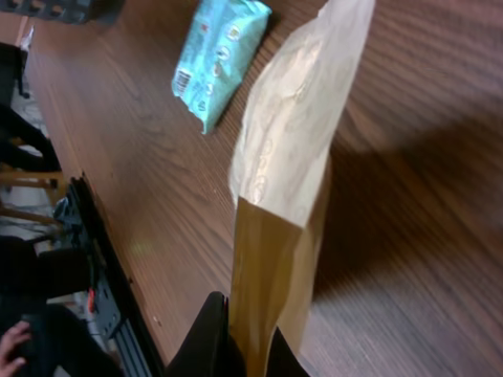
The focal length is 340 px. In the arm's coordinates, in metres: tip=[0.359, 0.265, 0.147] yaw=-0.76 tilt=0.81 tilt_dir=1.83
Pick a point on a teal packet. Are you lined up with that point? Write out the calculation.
Teal packet: at (230, 21)
Where the gripper would land if lowered vertically: (411, 236)
Offset right in the image ≈ -0.131 m
Offset up in the image ≈ 0.161 m
Image right, in the arm's axes = (cos(yaw), sin(yaw)) = (cos(-0.76), sin(-0.76)) = (0.725, -0.689)
Image up, in the arm's axes = (-sin(yaw), cos(yaw)) = (0.689, 0.725)
Move = offset right * image right + offset up * image up = -0.131 * (0.725, -0.689) + 0.161 * (0.689, 0.725) = (0.016, 0.207) m
Goal = tip + move = (0.359, 0.265) + (0.016, 0.207) = (0.375, 0.472) m
Distance to move = sqrt(0.016^2 + 0.207^2) = 0.208 m
Lined up (within 0.02 m)? 0.208 >= 0.02, so no
